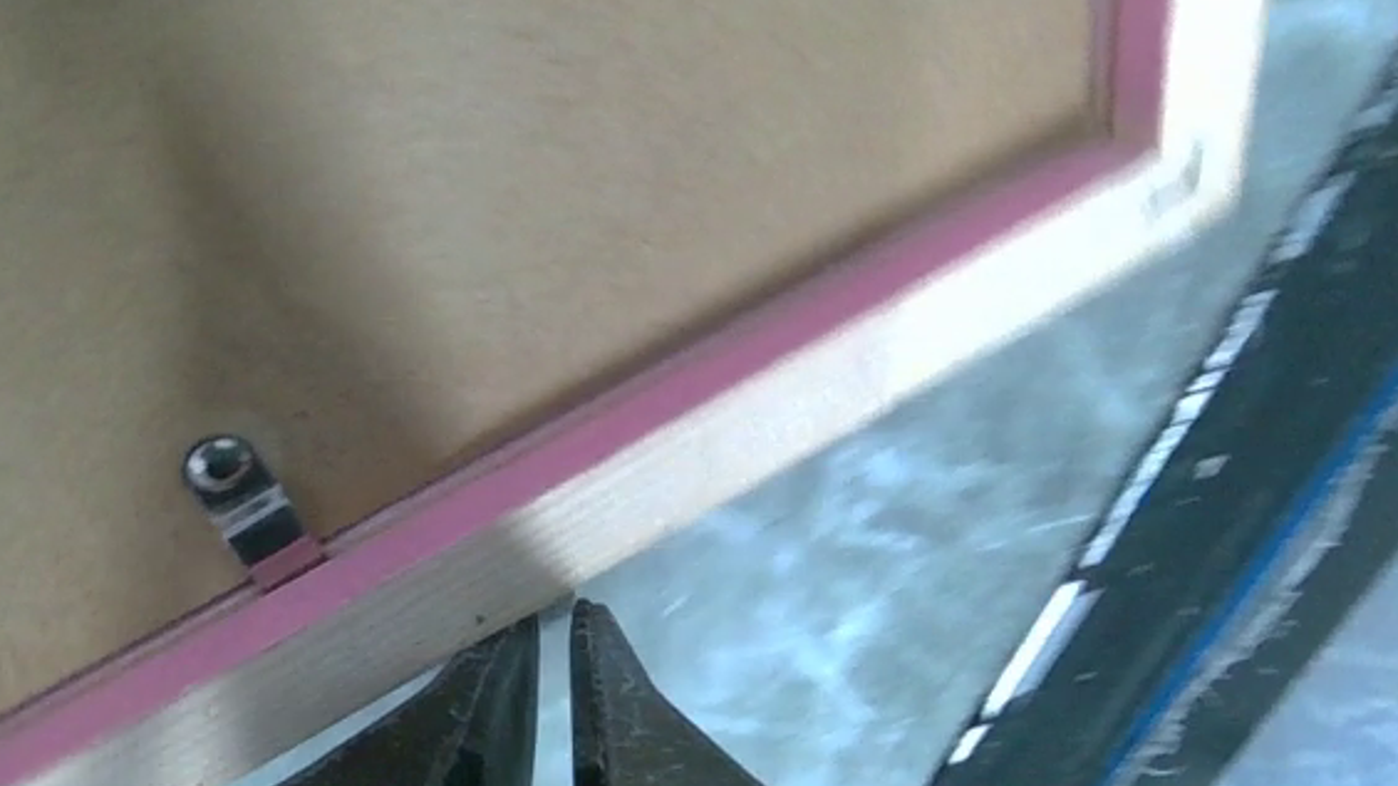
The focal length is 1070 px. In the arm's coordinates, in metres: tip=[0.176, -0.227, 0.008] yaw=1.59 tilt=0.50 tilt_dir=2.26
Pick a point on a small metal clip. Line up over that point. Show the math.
Small metal clip: at (241, 497)
Spot straight below the gripper: (546, 615)
Error right in the image ≈ -0.036 m
Error up in the image ≈ 0.035 m
Image right, in the arm's axes = (cos(yaw), sin(yaw)) = (cos(1.59), sin(1.59)) = (-0.019, 1.000)
Image up, in the arm's axes = (-sin(yaw), cos(yaw)) = (-1.000, -0.019)
Move = error right × image right + error up × image up = -0.036 × (-0.019, 1.000) + 0.035 × (-1.000, -0.019) = (-0.034, -0.037) m
Target = tip + move = (0.176, -0.227) + (-0.034, -0.037) = (0.142, -0.264) m
Distance to move = √((-0.034)² + (-0.037)²) = 0.050 m
Lined up before the move (within 0.02 m)? 0.050 ≥ 0.02, so no
